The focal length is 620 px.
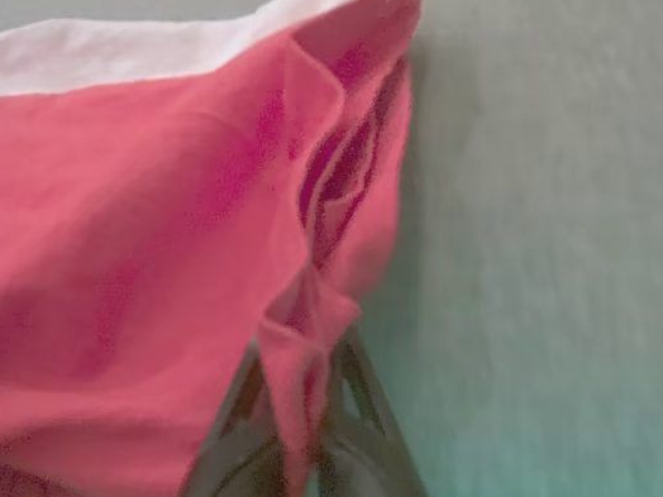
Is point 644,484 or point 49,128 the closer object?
point 644,484

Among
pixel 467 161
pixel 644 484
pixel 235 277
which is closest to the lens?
pixel 644 484

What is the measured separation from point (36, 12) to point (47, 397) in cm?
21.2

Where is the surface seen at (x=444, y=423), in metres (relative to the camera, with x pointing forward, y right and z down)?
(0.107, 0.020, 0.030)

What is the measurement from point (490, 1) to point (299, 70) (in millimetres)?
82

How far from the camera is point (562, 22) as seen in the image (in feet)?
0.56

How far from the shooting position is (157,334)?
4.48 inches

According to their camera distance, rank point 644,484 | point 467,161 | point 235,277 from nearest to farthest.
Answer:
point 644,484 < point 235,277 < point 467,161

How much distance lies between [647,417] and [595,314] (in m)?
0.02

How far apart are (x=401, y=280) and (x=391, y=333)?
0.01 meters

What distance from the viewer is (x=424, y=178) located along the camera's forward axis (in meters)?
0.14

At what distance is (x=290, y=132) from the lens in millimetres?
131

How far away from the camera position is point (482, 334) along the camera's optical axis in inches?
4.56

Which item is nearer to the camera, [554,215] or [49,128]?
[554,215]

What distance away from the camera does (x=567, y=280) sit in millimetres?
120

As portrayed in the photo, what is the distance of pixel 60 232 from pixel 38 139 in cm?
5.2

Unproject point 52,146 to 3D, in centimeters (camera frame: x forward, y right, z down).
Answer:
(14.9, -6.8, -2.5)

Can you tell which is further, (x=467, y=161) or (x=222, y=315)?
(x=467, y=161)

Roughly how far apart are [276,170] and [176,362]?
4.4 centimetres

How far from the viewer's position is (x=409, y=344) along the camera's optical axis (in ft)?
0.39

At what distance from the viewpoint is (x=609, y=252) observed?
12.2cm

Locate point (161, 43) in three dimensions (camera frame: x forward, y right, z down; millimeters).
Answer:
(177, -48, -58)

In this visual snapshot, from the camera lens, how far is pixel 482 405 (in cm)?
10.8
